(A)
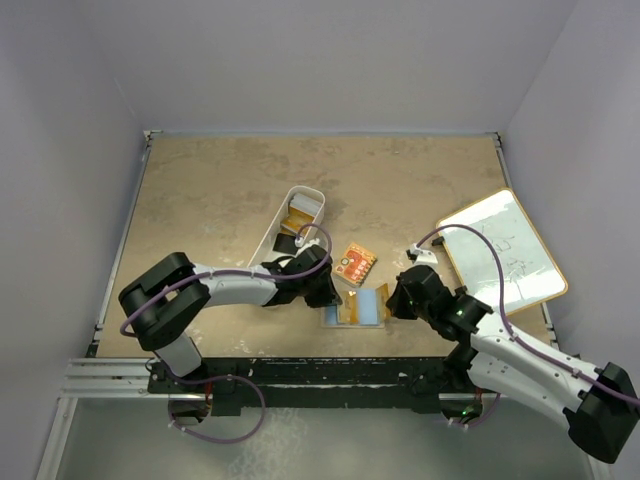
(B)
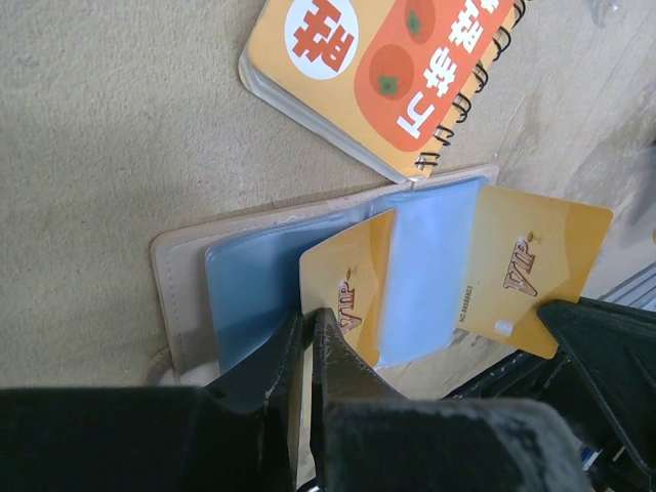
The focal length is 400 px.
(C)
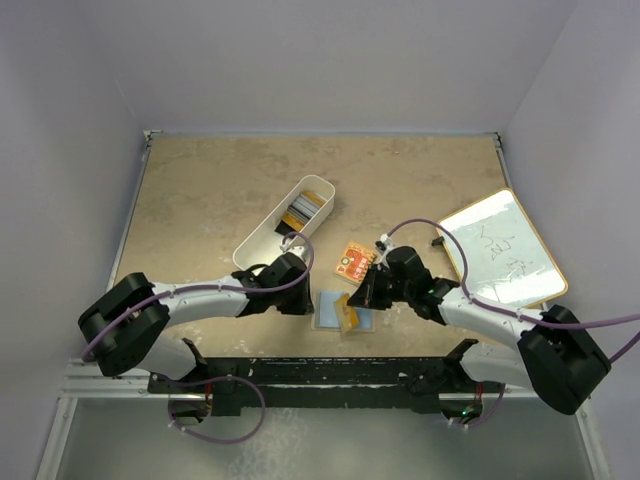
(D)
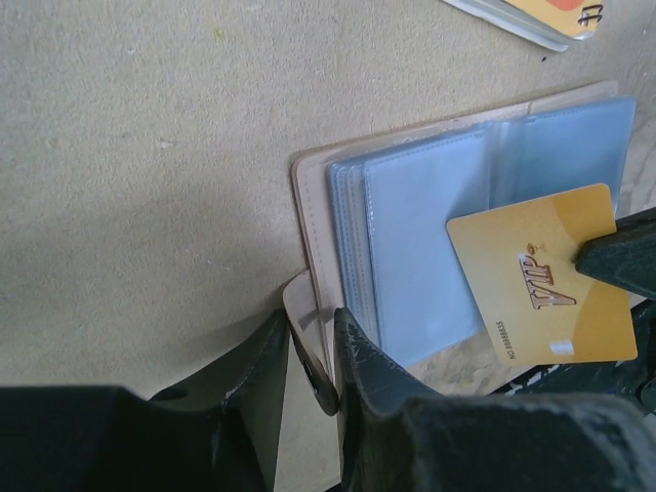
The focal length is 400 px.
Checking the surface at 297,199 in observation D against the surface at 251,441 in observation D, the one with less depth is the surface at 251,441 in observation D.
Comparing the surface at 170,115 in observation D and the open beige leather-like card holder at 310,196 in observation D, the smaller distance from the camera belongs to the surface at 170,115 in observation D.
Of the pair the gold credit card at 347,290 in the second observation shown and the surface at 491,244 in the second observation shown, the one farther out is the surface at 491,244 in the second observation shown.
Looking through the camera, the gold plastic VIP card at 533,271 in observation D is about 154 millimeters away.
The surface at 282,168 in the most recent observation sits 130 millimeters from the camera.
